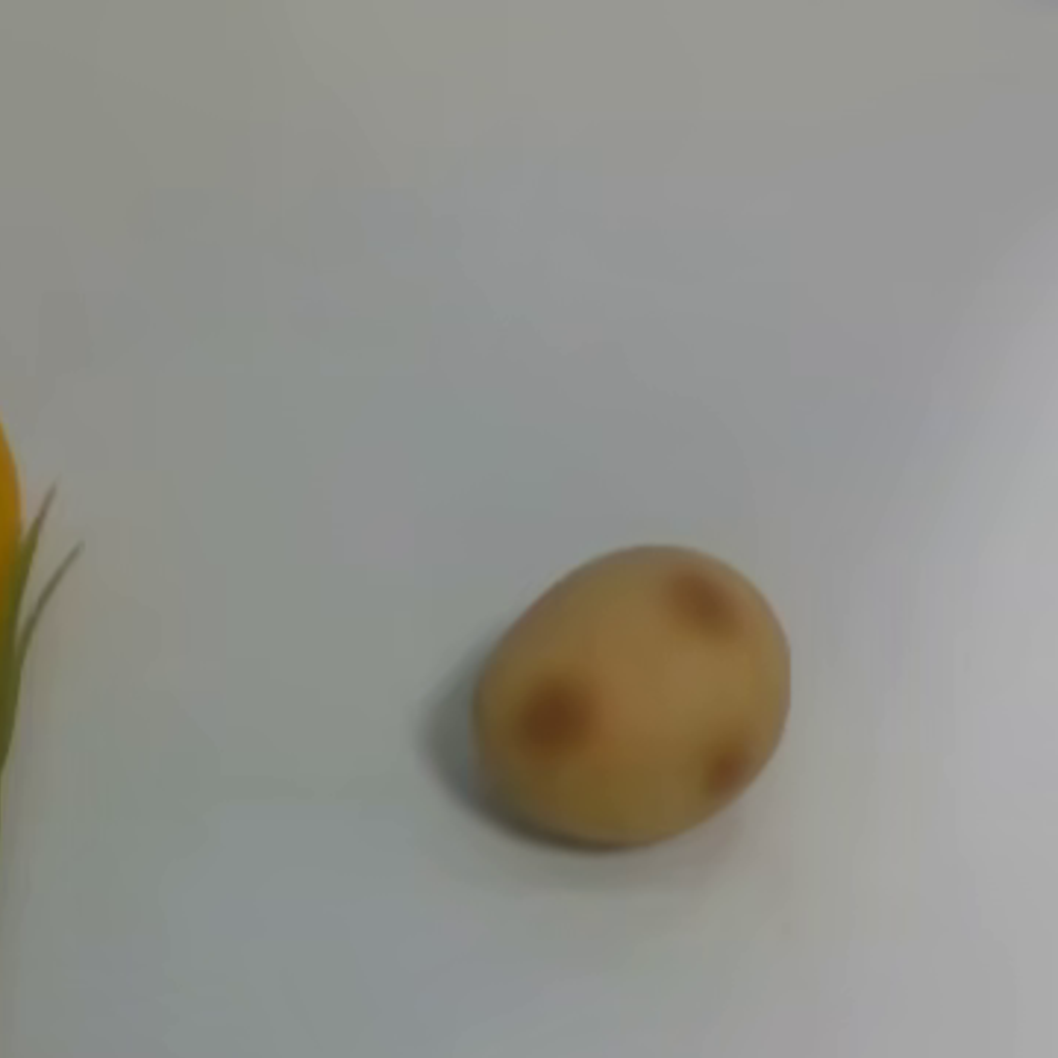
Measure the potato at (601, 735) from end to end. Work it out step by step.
Actual size ≈ 7.6 cm
Opposite edges: (517, 819), (752, 585)
Size in the image = √((752 − 517)² + (819 − 585)²) = 332 px
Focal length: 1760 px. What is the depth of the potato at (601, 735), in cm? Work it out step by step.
Depth = focal length × actual size ÷ size in the image = 1760 × 7.6 ÷ 332 = 40.3 cm
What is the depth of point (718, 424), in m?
0.502
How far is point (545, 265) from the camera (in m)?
0.538
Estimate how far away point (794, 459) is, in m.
0.494
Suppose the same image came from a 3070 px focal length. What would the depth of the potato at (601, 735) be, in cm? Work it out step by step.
Depth = focal length × actual size ÷ size in the image = 3070 × 7.6 ÷ 332 = 70.3 cm
